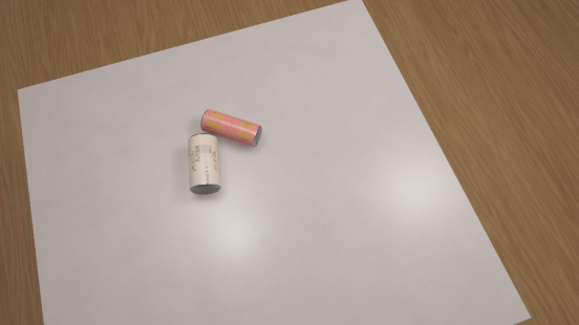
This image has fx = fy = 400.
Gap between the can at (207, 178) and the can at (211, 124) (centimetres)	0.9
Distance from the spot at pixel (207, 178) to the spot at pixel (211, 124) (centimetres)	13.4
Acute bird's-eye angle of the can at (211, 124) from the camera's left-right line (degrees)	18
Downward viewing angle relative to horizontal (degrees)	70
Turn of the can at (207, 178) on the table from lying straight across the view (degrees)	82
